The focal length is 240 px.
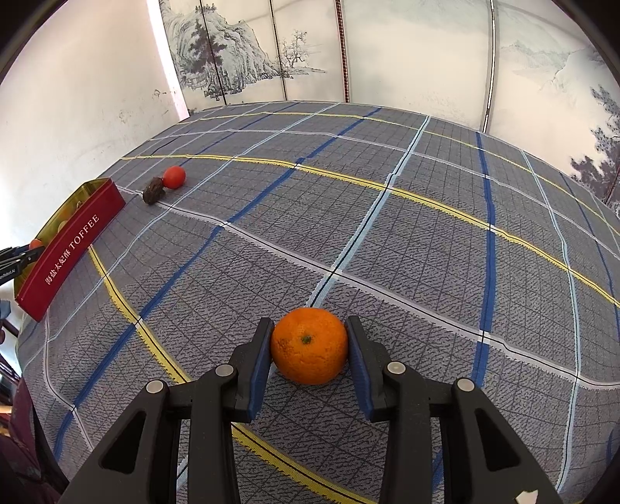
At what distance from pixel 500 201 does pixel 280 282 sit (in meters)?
0.24

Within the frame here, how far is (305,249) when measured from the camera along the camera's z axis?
16.9cm

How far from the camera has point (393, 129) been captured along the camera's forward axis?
0.32m

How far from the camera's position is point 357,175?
227 mm

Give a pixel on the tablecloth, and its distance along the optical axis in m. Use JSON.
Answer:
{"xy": [407, 240], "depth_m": 0.165}

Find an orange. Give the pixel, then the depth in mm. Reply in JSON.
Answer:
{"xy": [309, 351], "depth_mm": 95}

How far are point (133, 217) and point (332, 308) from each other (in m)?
0.27

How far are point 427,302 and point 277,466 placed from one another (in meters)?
0.12

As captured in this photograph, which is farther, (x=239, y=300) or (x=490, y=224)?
(x=490, y=224)

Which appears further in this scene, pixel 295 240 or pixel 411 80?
pixel 411 80

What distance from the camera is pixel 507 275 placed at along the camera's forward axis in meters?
0.13

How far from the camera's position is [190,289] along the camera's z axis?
0.16m

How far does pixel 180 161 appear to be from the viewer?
332 millimetres

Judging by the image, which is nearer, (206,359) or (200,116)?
(206,359)

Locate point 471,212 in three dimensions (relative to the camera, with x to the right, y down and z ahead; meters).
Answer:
(0.149, -0.047, 0.178)

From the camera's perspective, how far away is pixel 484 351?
0.340 feet

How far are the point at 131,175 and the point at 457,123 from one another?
2.176 ft

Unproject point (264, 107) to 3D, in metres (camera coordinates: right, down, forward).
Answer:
(-0.111, -0.398, 0.504)

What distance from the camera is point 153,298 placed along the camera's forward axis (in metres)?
0.15
